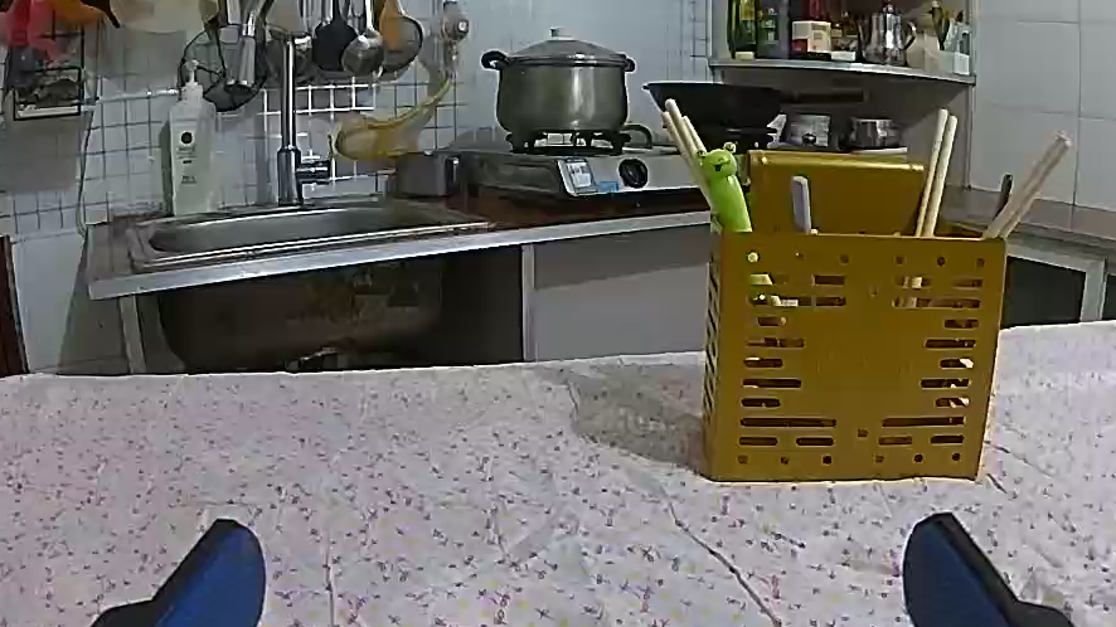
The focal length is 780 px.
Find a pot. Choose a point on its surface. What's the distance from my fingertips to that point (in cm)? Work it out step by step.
Where the fingertips would meet: at (576, 512), depth ≈ 13.1 cm
Pot: at (561, 86), depth ≈ 134.3 cm
Ahead = object depth - fingertip depth = 134.3 - 13.1 = 121.2 cm
Right of the fingertips ≈ -3.0 cm
Down from the fingertips ≈ -43.0 cm
Straight-line distance = √(ahead² + right² + down²) = √(121.2² + (-3.0)² + (-43.0)²) = 128.6 cm
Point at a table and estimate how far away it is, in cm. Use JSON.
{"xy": [454, 514], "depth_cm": 35.2}
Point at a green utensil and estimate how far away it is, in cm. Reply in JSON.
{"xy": [724, 186], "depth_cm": 41.2}
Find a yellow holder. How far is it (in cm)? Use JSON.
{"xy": [850, 363], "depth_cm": 37.2}
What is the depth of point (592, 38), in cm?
181.2
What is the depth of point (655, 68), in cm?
194.9
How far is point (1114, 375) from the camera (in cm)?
50.0
